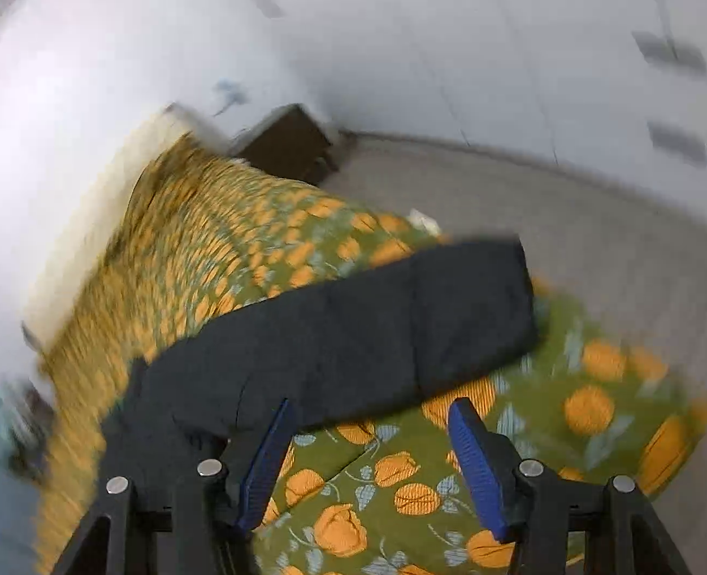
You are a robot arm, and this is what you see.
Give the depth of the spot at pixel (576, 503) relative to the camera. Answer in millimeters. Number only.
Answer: 55
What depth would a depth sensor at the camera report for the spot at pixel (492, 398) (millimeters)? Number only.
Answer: 199
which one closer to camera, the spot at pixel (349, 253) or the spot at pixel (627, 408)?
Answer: spot at pixel (627, 408)
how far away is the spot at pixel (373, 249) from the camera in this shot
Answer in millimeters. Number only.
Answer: 362
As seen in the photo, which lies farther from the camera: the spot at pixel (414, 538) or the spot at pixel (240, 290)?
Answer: spot at pixel (240, 290)
